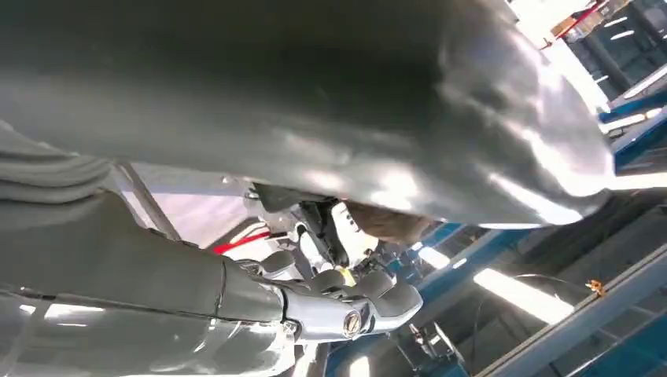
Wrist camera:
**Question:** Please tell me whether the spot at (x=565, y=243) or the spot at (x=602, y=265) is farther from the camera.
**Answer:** Between the spot at (x=565, y=243) and the spot at (x=602, y=265), the object deeper in the scene is the spot at (x=565, y=243).

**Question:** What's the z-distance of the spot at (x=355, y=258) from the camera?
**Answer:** From the viewpoint of this photo, the spot at (x=355, y=258) is 2.16 metres away.

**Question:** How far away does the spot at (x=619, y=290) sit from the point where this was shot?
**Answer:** The spot at (x=619, y=290) sits 2.16 metres from the camera.

